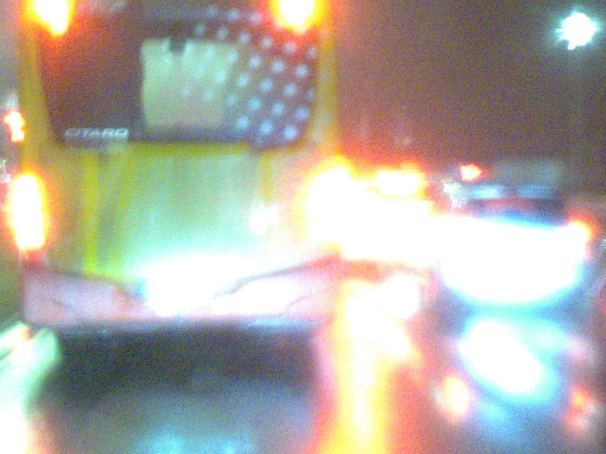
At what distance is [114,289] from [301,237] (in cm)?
148

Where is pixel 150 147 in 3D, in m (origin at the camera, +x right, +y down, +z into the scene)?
(-1.16, -0.60, 14.99)

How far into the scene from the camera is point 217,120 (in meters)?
15.0

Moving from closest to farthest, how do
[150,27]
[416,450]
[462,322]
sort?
[416,450], [150,27], [462,322]

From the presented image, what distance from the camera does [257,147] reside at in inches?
593

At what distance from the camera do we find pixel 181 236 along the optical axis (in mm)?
15017

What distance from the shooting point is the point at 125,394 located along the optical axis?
14.5m

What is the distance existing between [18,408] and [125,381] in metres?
1.80

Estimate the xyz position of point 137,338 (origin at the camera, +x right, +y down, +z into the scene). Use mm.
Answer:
(-1276, 858, 15153)

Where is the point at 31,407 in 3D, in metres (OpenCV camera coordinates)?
(-1.82, 1.21, 13.25)

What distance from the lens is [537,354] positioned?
2134cm

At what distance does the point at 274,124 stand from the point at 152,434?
8.29 feet

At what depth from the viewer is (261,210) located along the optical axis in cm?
1503

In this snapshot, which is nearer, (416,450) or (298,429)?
(416,450)

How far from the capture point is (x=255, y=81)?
15030 mm

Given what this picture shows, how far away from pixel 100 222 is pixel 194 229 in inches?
28.1

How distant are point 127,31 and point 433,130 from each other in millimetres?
54852

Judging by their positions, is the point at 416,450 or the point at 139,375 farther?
the point at 139,375

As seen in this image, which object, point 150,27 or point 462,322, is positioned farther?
point 462,322

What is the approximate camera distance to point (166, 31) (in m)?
15.0

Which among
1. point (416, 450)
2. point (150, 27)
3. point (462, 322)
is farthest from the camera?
point (462, 322)

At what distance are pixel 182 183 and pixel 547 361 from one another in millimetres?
7508

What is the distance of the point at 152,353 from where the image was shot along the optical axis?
49.5 feet
